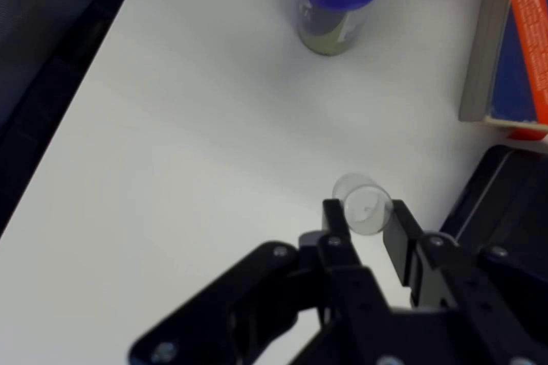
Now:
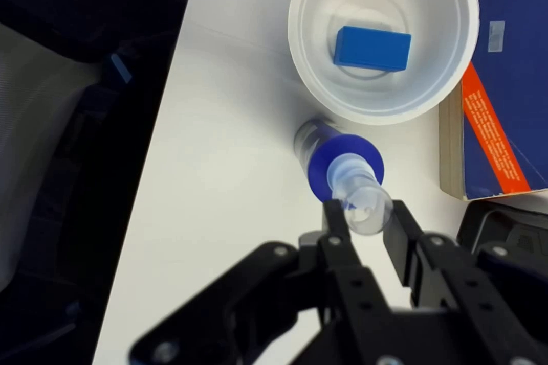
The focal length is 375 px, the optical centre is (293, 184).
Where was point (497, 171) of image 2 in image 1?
[535, 91]
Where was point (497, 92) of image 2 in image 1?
out of view
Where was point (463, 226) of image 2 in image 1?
[478, 171]
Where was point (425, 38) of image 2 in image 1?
out of view
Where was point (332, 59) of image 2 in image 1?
out of view
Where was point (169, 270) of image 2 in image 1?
[117, 135]
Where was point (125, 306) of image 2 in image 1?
[57, 166]
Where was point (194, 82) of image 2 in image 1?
out of view
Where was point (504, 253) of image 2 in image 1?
on the gripper
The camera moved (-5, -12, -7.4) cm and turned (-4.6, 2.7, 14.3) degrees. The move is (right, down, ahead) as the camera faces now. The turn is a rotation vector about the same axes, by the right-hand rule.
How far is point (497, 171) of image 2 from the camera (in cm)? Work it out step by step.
Same point in image 1: (535, 91)
Lens distortion: small
Corrected for the turn = (535, 91) rotated by (4.6, -2.7, -14.3) degrees = (484, 6)
Disparity in y = 6 - 171 = -165 px
Pixels from centre = 6 - 184 = -178 px
Depth = (focal length * move down - pixels from centre * move ahead) / disparity = (375 * (-12) - (-178) * (-7.4)) / (-165) = (-4500 - 1317.2) / (-165) = -5817.2 / (-165) = 35.3 cm
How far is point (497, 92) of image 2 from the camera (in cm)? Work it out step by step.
Same point in image 1: out of view, so can't triangulate
Estimated depth: about 33.8 cm
